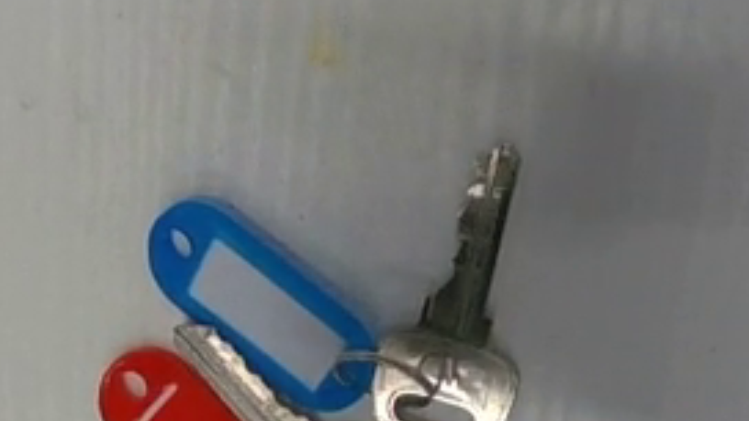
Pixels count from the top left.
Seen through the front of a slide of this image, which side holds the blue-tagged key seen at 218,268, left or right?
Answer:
left
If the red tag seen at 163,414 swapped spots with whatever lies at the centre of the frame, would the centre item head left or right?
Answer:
left
